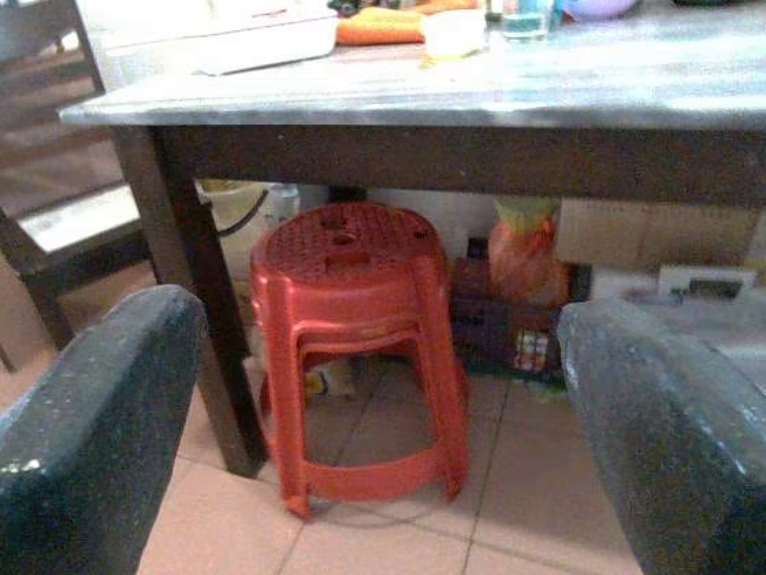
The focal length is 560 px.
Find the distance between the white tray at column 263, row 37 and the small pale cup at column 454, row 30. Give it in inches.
Looks like 10.3 inches.

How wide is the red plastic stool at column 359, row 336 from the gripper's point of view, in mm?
Approximately 285 millimetres.

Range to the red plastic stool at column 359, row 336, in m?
Approximately 0.764 metres.

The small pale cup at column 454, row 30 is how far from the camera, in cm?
Approximately 67.6 centimetres.

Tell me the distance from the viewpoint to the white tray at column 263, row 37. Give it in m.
Looks like 0.757 metres.

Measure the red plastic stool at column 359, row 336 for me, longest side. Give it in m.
It measures roughly 0.496 metres.

